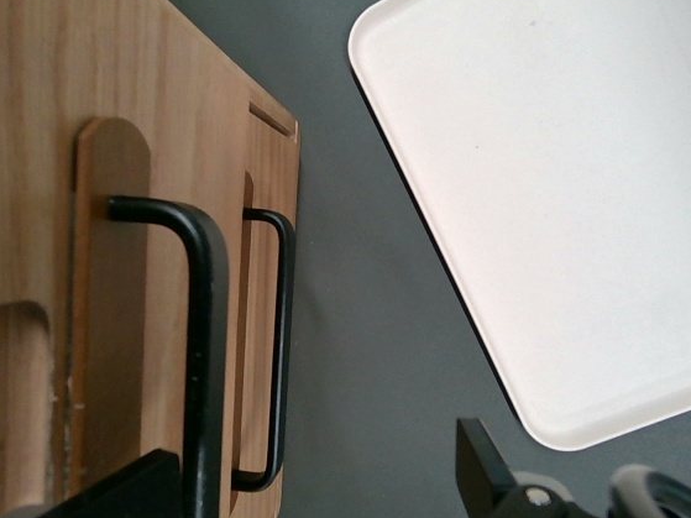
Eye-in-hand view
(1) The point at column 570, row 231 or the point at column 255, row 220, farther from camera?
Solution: the point at column 570, row 231
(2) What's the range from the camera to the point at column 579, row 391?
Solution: approx. 37.1 cm
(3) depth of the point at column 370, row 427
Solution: approx. 40.3 cm
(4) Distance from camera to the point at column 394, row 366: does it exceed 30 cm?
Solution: yes
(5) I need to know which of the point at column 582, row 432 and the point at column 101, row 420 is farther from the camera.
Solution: the point at column 582, row 432
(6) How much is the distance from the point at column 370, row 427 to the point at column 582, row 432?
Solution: approx. 16.8 cm
